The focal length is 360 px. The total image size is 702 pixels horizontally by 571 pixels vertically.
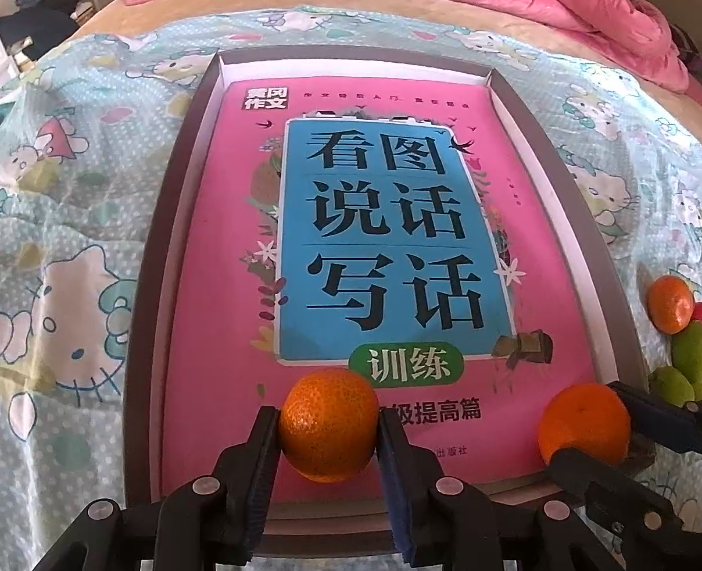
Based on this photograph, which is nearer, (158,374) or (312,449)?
(312,449)

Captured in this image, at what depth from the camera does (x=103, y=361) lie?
0.138m

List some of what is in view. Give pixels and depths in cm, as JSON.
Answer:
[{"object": "pale blue cartoon-cat quilt", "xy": [47, 289], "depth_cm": 14.8}, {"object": "shallow dark-rimmed tray", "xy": [146, 335], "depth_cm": 12.6}]

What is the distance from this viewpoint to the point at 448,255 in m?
0.182

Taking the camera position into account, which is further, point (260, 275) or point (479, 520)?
point (260, 275)

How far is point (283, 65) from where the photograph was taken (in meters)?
0.241

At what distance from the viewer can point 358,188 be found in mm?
198

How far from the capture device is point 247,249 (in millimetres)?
172

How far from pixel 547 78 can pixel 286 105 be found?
0.346 meters

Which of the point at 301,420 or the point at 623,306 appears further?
the point at 623,306

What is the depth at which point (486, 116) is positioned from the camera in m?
0.252

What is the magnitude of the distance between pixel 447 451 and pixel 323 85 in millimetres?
260

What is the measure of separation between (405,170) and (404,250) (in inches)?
2.39

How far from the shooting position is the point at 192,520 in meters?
0.059

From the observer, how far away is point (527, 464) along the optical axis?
0.134m

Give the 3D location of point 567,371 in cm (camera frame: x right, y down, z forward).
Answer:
(11.3, 4.1, 15.8)

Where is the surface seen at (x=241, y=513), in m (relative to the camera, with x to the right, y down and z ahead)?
(-0.024, 0.051, 0.066)

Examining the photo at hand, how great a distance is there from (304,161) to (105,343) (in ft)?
0.491
